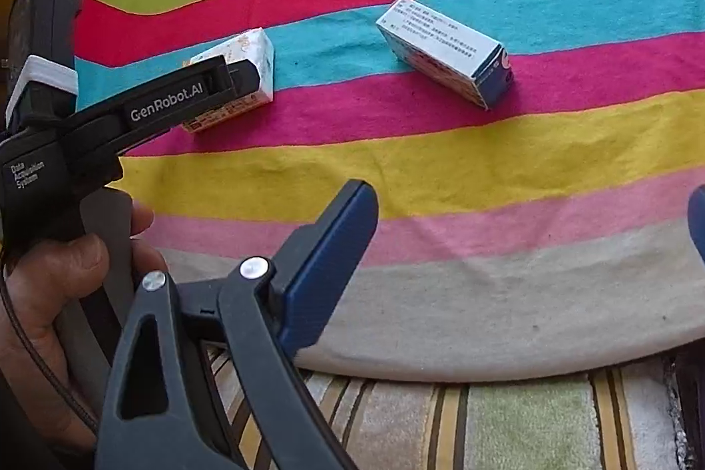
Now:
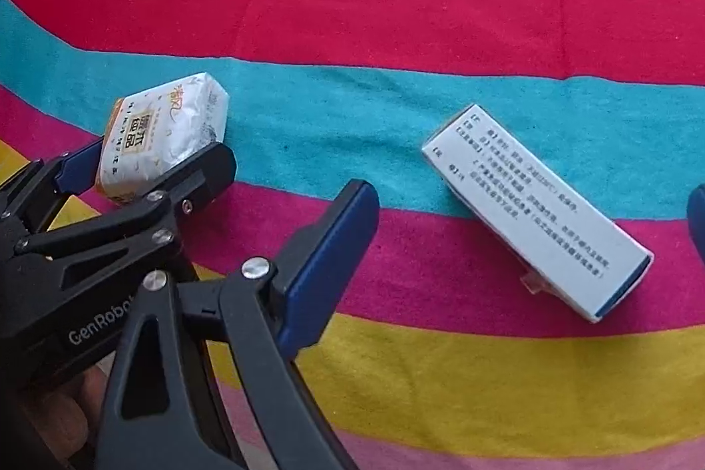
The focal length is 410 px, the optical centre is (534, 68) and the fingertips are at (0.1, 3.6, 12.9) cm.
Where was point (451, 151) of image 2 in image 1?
[390, 19]
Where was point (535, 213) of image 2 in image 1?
[436, 35]
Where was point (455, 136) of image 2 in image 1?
[392, 12]
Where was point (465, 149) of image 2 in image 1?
[398, 16]
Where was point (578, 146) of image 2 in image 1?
[476, 22]
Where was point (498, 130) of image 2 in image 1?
[416, 4]
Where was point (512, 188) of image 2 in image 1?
[423, 26]
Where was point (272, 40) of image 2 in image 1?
[276, 13]
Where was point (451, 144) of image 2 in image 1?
[391, 16]
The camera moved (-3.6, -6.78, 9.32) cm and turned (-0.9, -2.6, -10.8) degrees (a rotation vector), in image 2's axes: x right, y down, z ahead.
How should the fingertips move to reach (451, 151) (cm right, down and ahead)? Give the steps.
Same point in image 1: (390, 19)
Lens distortion: small
Without the rotation = (390, 19) rotated by (0.9, 2.6, 10.8) degrees = (422, -11)
Disparity in y = -11 - 151 = -162 px
Pixels from centre = -11 - 68 = -79 px
Depth = (focal length * move down - pixels from centre * move ahead) / disparity = (410 * (-6.78) - (-79) * 9.32) / (-162) = (-2779.8 - (-736.28)) / (-162) = -2043.52 / (-162) = 12.6 cm
Right of the camera = (x - centre x) * depth / focal length = (451 - 534) * 12.6 / 410 = -2.6 cm
Down from the camera = (y - centre y) * depth / focal length = (151 - 68) * 12.6 / 410 = 2.6 cm
From the fingertips = (right, down, depth) - fingertips = (-2.6, 2.6, 12.6) - (0.1, 3.6, 12.9) = (-2.7, -1.0, -0.3) cm
Would closing now pinch that exact spot? maybe
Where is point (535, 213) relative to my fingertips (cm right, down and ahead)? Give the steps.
Same point in image 1: (436, 35)
Lens distortion: small
Without the rotation = (436, 35) rotated by (0.9, 2.6, 10.8) degrees = (464, 13)
Disparity in y = 13 - 213 = -200 px
Pixels from centre = 13 - 68 = -55 px
Depth = (focal length * move down - pixels from centre * move ahead) / disparity = (410 * (-6.78) - (-55) * 9.32) / (-200) = (-2779.8 - (-512.6)) / (-200) = -2267.2 / (-200) = 11.3 cm
Right of the camera: about 0.0 cm
Down from the camera: about 4.2 cm
From the fingertips = (right, down, depth) - fingertips = (0.0, 4.2, 11.3) - (0.1, 3.6, 12.9) = (-0.1, 0.6, -1.6) cm
Would closing now pinch that exact spot? yes
